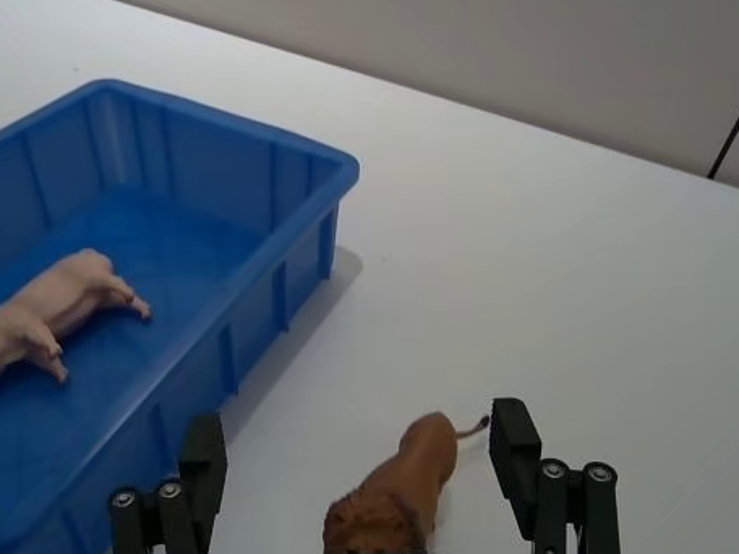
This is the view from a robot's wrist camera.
Pixel (273, 444) is how far from the camera?
1) 287 mm
2) 157 mm

1

Camera distance of pixel (208, 258)?
1) 686 mm
2) 370 mm
3) 199 mm

2

How far into the scene is pixel (190, 480), counting from the camera?
1) 436 mm
2) 730 mm
3) 155 mm
4) 260 mm

3

